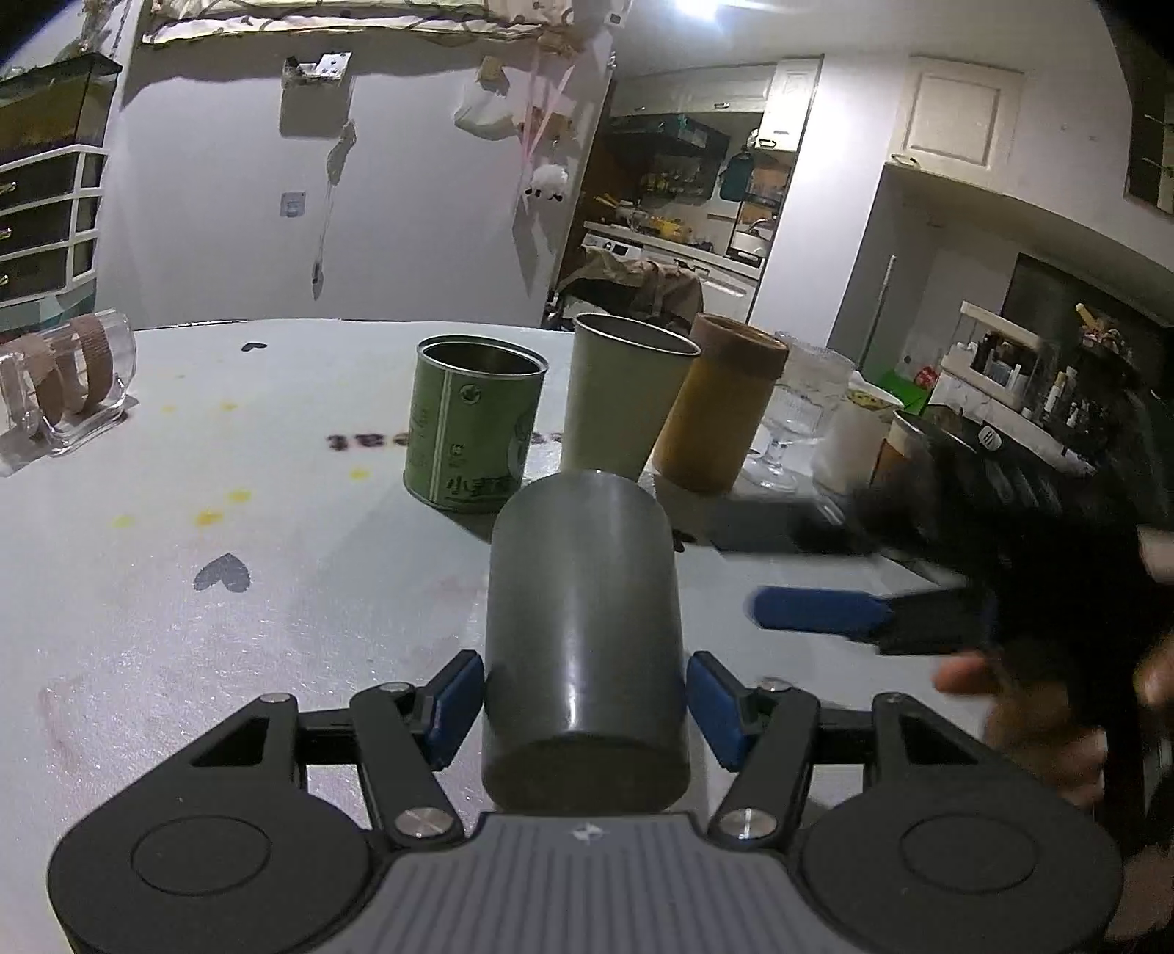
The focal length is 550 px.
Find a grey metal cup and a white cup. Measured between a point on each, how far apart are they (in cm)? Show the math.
Grey metal cup: at (585, 654), depth ≈ 12.4 cm
White cup: at (629, 369), depth ≈ 31.7 cm
Gap in the image plane ≈ 12.9 cm
Depth gap = 31.7 − 12.4 = 19.3 cm
Straight-line distance = √(gap in the image plane² + depth gap²) = √(12.9² + 19.3²) = 23.2 cm
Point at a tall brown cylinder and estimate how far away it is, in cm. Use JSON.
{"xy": [711, 425], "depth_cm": 38.6}
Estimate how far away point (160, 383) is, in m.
0.36
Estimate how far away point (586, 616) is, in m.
0.13
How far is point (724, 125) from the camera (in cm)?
230.1
